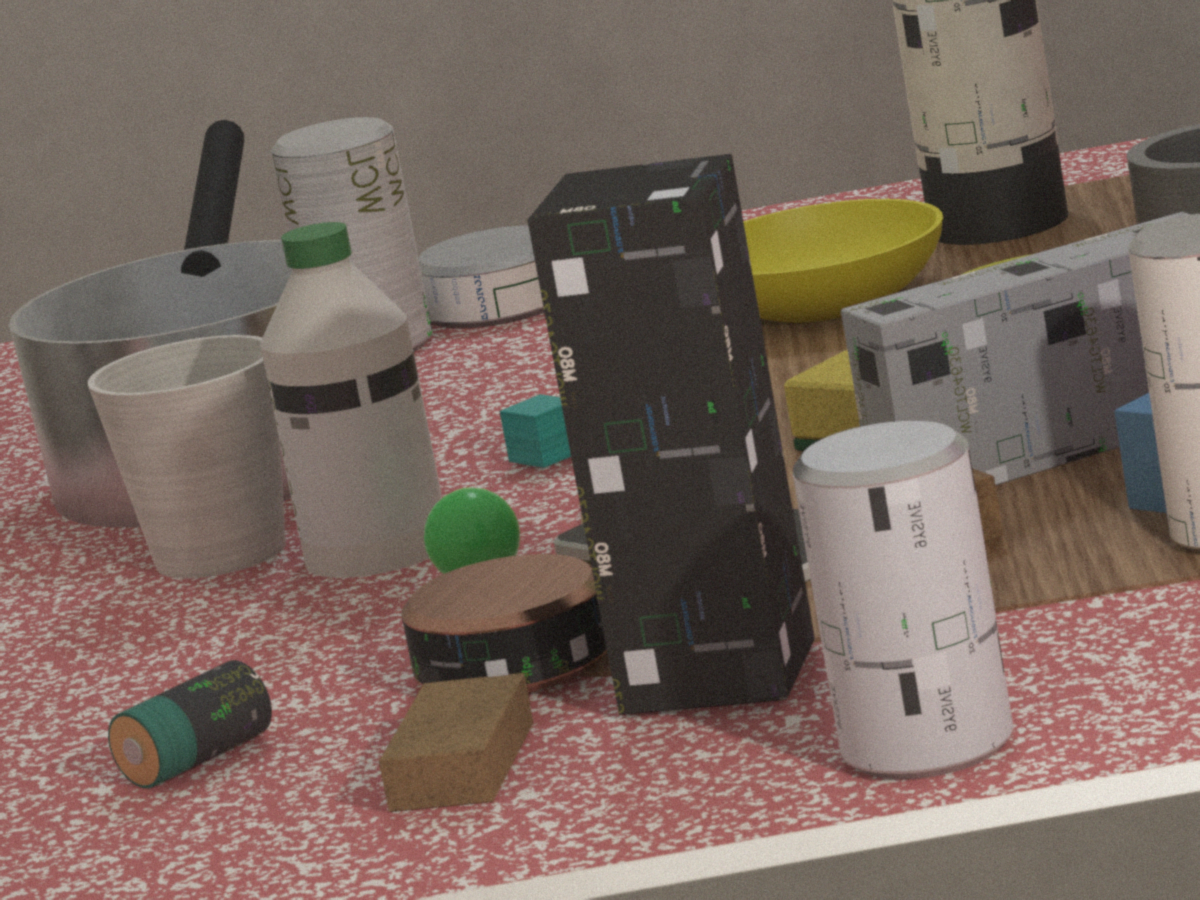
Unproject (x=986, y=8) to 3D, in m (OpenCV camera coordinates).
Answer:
(0.203, -0.232, 2.362)

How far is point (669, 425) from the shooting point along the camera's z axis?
1750mm

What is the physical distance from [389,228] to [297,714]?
55.4 cm

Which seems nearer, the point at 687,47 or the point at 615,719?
the point at 615,719

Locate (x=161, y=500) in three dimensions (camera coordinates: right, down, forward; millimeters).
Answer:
(-202, 23, 2065)

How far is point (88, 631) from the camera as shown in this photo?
2.030 m

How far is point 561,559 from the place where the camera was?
1.886 m

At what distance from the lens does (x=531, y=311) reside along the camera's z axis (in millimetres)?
2422

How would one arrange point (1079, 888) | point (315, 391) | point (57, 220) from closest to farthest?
point (1079, 888)
point (315, 391)
point (57, 220)

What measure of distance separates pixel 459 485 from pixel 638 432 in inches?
15.87

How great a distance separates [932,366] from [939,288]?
4.3 cm

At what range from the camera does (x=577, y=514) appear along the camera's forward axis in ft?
6.790

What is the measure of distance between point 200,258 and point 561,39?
2.471 m

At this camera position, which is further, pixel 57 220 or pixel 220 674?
pixel 57 220

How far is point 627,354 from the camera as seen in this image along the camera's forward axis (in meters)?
1.744

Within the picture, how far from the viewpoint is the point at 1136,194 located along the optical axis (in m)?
2.319

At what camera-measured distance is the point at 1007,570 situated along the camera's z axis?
1881 millimetres
